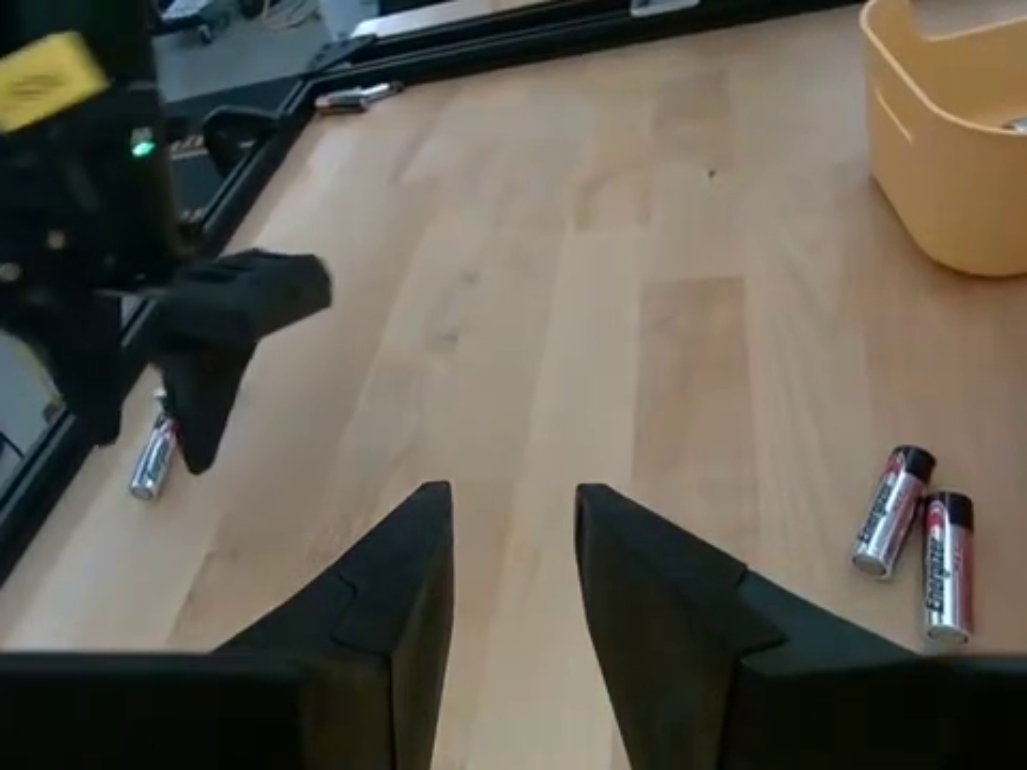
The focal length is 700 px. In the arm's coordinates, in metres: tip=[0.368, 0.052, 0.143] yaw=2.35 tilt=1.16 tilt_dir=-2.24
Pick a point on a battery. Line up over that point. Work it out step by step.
Battery: pixel (908, 473)
Spot straight below the gripper: below the image
Error right in the image: about 0.110 m
Error up in the image: about 0.085 m
Image right, in the arm's axes = (cos(yaw), sin(yaw)) = (cos(2.35), sin(2.35)) = (-0.703, 0.711)
Image up, in the arm's axes = (-sin(yaw), cos(yaw)) = (-0.711, -0.703)
Move = error right * image right + error up * image up = 0.110 * (-0.703, 0.711) + 0.085 * (-0.711, -0.703) = (-0.138, 0.018) m
New position = tip + move = (0.368, 0.052) + (-0.138, 0.018) = (0.230, 0.070) m
Distance to move = sqrt((-0.138)^2 + 0.018^2) = 0.139 m
Lined up already (within 0.02 m)? 0.139 >= 0.02, so no
